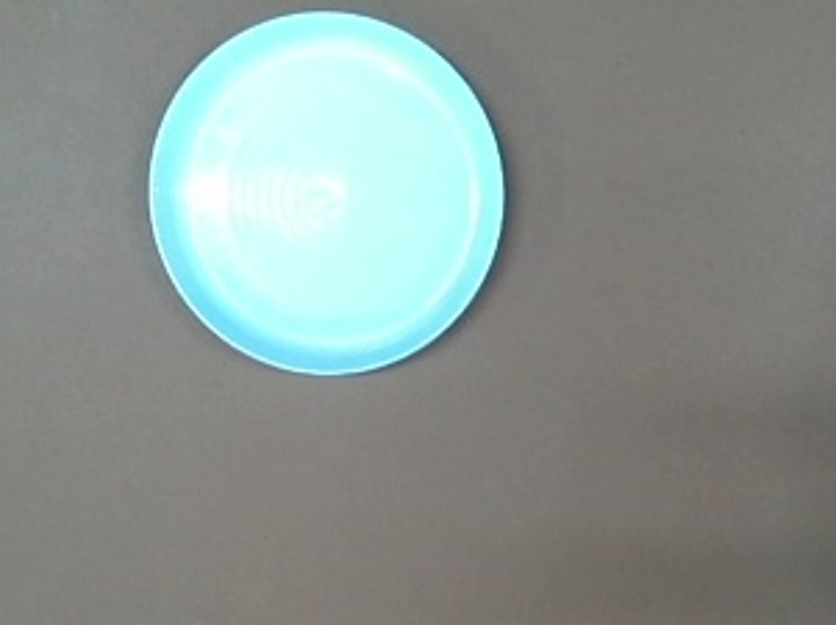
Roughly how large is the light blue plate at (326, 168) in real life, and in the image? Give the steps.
Actual size ≈ 18.6 cm
Edges: (327, 12), (327, 373)
Size in the image = 373 - 12 = 361 px
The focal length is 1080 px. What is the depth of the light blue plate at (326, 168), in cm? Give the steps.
Distance = focal length · actual size / size in the image = 1080 · 18.6 / 361 = 55.6 cm
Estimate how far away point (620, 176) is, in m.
0.577
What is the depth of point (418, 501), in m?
0.605
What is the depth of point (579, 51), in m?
0.567
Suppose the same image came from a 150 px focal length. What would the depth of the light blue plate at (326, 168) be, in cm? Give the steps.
Distance = focal length · actual size / size in the image = 150 · 18.6 / 361 = 7.7 cm
